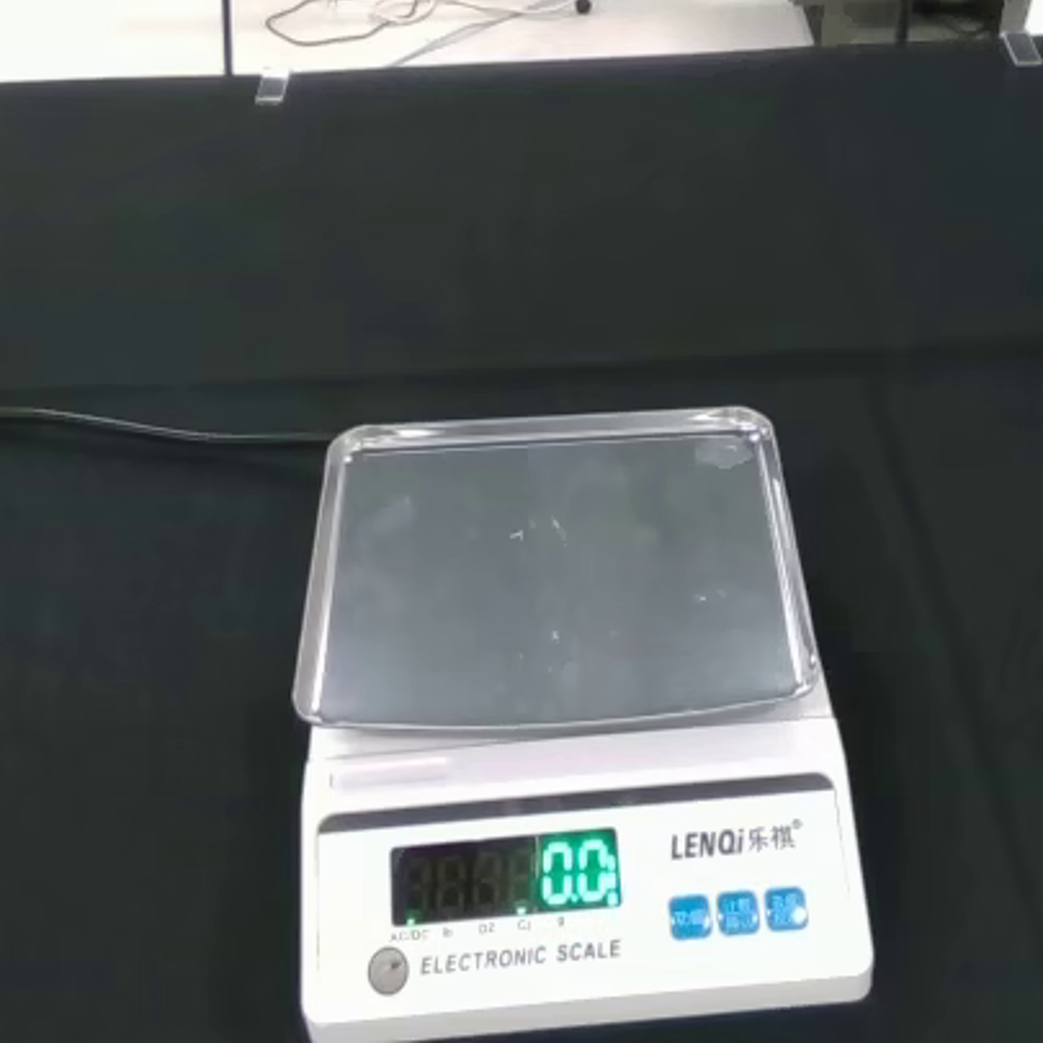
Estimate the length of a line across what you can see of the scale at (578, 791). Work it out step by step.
Physical span ~ 18.3 cm
Edges: (310, 738), (830, 709)
Span in the image = sqrt((830 - 310)**2 + (738 - 709)**2) = 521 px
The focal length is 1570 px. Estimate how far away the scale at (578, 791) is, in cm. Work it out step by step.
Distance from the camera = focal length * physical span / span in the image = 1570 * 18.3 / 521 = 55.1 cm
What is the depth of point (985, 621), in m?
0.663
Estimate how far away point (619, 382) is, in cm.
78.7
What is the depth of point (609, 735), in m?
0.551
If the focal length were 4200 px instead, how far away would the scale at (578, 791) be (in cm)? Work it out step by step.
Distance from the camera = focal length * physical span / span in the image = 4200 * 18.3 / 521 = 147.5 cm
